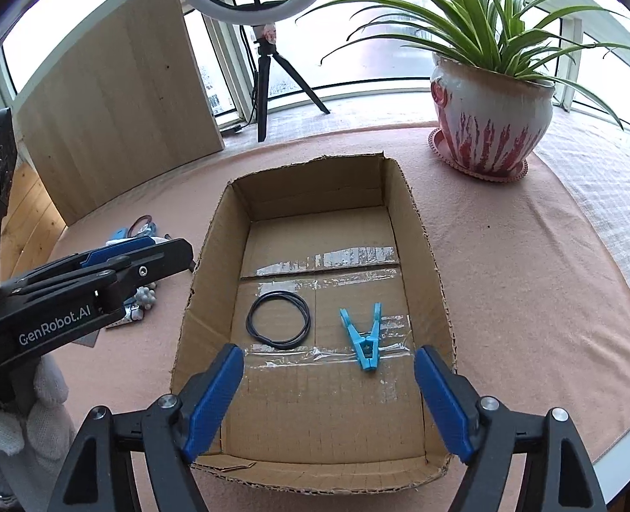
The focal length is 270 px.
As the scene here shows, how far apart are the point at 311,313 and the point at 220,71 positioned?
56.5 cm

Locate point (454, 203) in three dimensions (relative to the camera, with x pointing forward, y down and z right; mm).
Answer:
(273, -63, 159)

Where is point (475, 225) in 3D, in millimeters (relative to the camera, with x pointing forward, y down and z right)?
(248, -35, 171)

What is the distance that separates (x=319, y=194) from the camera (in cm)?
27.7

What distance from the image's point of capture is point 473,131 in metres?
0.237

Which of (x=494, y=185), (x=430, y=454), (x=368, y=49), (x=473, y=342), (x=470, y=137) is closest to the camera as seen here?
(x=430, y=454)

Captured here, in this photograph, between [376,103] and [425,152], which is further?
[376,103]

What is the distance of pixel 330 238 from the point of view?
266 millimetres

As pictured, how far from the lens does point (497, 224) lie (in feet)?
0.797

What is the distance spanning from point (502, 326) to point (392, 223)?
0.146 m

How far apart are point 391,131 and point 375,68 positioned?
0.835ft

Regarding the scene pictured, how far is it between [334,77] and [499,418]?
0.649m

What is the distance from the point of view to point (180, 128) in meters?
0.429

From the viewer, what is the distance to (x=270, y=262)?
0.262 metres

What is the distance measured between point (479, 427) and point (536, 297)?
203 millimetres

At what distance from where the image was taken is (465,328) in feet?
0.619

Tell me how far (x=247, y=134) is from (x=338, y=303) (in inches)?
16.68

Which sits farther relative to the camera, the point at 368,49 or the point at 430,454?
the point at 368,49

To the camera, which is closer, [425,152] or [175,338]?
[175,338]

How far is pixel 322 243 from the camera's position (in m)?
0.264

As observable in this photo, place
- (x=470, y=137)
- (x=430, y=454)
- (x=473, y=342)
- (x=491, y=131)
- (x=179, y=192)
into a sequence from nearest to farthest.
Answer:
1. (x=430, y=454)
2. (x=473, y=342)
3. (x=491, y=131)
4. (x=470, y=137)
5. (x=179, y=192)

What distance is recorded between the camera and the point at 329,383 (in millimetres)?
180

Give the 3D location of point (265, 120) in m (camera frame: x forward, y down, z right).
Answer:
(0.436, -0.246, -0.091)
